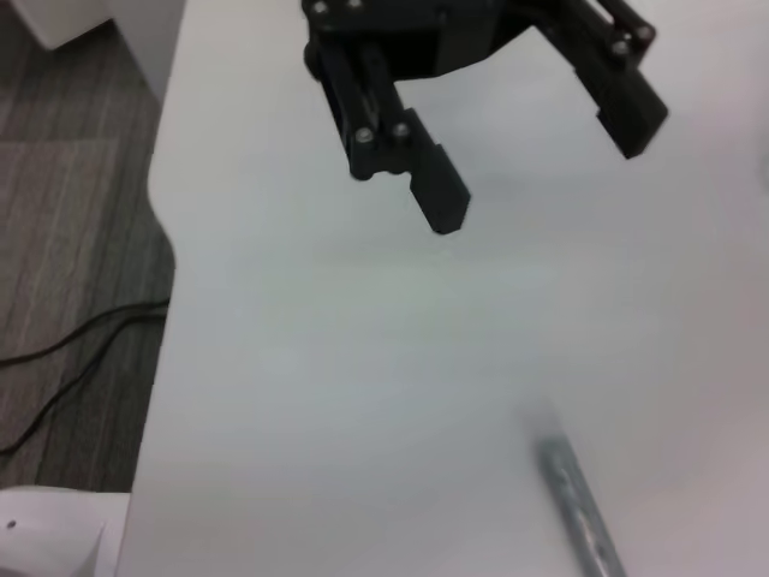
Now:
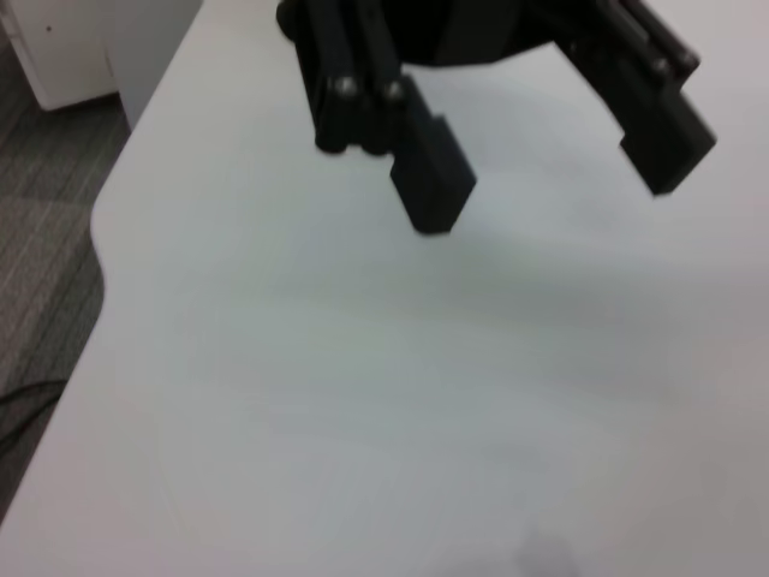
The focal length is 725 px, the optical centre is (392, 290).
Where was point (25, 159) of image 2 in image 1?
[42, 102]
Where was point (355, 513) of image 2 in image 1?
[394, 399]
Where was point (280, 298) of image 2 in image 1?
[312, 241]
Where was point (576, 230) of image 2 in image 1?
[547, 141]
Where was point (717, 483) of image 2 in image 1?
[667, 337]
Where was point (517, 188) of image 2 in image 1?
[494, 110]
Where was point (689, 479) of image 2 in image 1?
[645, 337]
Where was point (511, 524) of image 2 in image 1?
[510, 390]
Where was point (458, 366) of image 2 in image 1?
[459, 275]
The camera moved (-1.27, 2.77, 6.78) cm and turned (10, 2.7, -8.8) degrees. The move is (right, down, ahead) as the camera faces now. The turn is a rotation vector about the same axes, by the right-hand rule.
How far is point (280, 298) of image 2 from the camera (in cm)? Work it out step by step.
Match in image 1: (312, 241)
Lens distortion: small
Without the rotation = (312, 241) rotated by (-10, -2.7, 8.8) degrees = (276, 353)
Disparity in y = 353 − 298 = 55 px
Pixels from centre = 353 − 290 = 63 px
Depth = (focal length × move down − pixels from centre × move ahead) / disparity = (725 × 2.77 − 63 × 6.78) / 55 = (2008.25 − 427.14) / 55 = 1581.11 / 55 = 28.7 cm
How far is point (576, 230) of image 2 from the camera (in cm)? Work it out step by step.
Match in image 1: (547, 141)
Lens distortion: small
Without the rotation = (547, 141) rotated by (-10, -2.7, 8.8) degrees = (520, 292)
Disparity in y = 292 − 230 = 62 px
Pixels from centre = 292 − 290 = 2 px
Depth = (focal length × move down − pixels from centre × move ahead) / disparity = (725 × 2.77 − 2 × 6.78) / 62 = (2008.25 − 13.56) / 62 = 1994.69 / 62 = 32.2 cm
